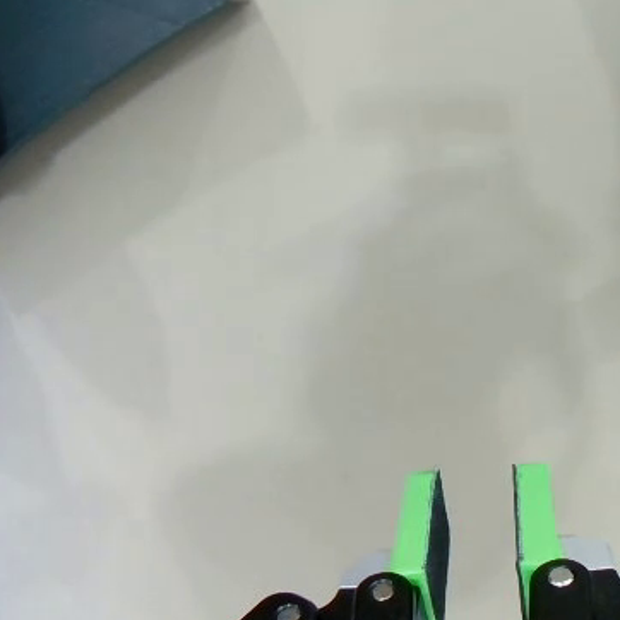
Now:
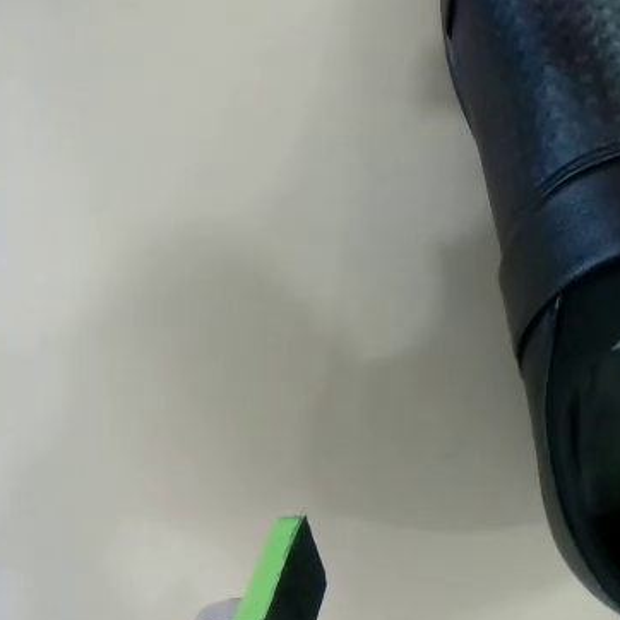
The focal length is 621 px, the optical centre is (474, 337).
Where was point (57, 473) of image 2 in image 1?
[479, 433]
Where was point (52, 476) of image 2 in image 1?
[474, 439]
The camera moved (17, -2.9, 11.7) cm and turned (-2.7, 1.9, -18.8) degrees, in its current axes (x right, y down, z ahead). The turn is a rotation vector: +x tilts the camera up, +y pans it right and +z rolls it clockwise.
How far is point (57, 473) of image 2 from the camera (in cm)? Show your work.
Match in image 1: (479, 433)
Lens distortion: too large to triangulate
Depth ~ 23.8 cm
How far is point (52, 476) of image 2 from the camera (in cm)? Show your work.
Match in image 1: (474, 439)
Lens distortion: too large to triangulate
Depth ~ 23.9 cm
